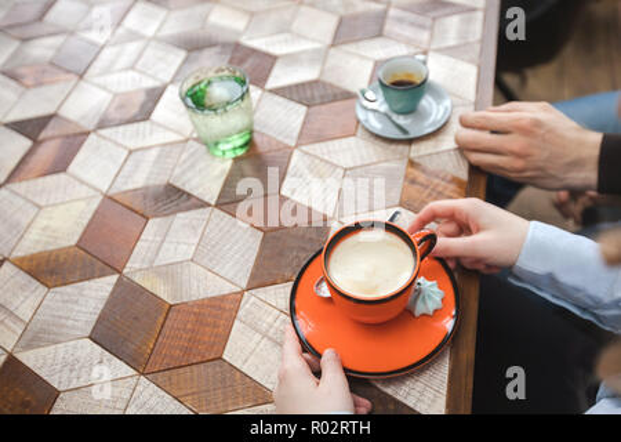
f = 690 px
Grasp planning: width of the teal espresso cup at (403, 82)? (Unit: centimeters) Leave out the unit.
6.6
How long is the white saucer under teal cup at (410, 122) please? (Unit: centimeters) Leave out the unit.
10.9
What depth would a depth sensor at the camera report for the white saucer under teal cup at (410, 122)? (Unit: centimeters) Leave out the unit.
80.9
